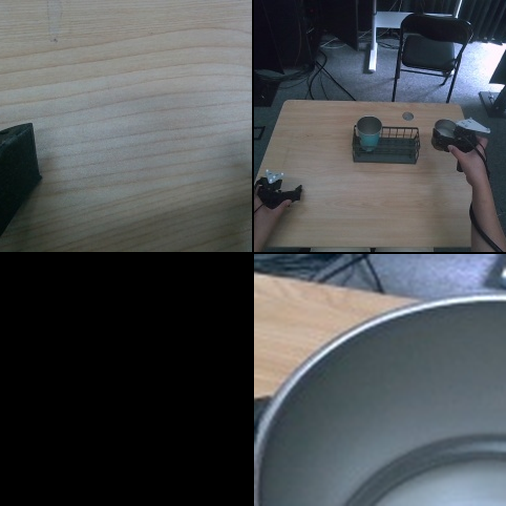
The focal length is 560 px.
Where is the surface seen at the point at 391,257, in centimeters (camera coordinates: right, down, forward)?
(4.1, -37.7, 175.8)

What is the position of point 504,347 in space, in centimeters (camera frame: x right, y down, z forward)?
(2.4, -0.6, 10.6)

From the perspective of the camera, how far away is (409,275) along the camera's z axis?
1.67 m

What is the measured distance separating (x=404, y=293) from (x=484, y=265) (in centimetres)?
27.7

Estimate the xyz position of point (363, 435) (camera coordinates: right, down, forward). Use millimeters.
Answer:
(-3, 10, 105)

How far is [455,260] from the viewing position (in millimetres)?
1709

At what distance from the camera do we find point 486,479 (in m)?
0.12

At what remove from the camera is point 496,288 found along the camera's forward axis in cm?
157.3

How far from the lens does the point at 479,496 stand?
0.404 feet

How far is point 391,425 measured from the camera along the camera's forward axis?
110 millimetres

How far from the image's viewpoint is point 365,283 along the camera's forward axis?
165.7 centimetres

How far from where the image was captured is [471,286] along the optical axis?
1594mm

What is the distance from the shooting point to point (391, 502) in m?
0.12
